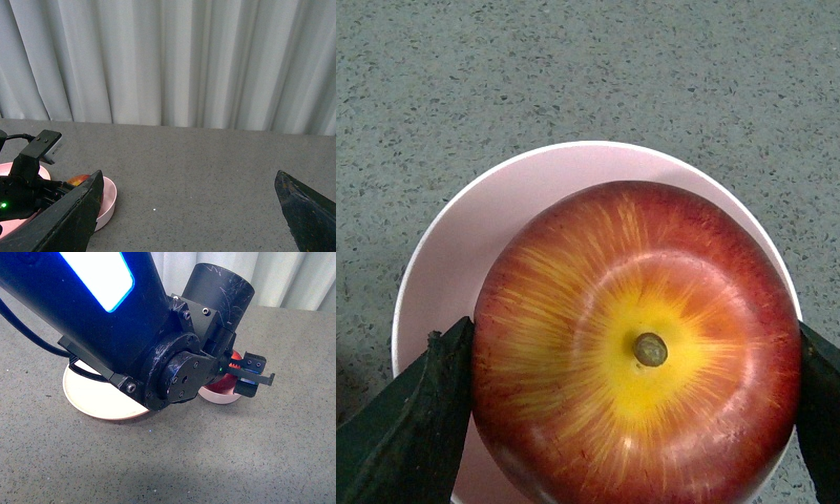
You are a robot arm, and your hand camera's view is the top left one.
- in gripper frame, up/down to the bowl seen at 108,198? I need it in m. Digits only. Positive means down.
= 0.274
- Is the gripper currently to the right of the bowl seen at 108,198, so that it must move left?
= Yes.
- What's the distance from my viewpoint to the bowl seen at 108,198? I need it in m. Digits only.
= 0.432
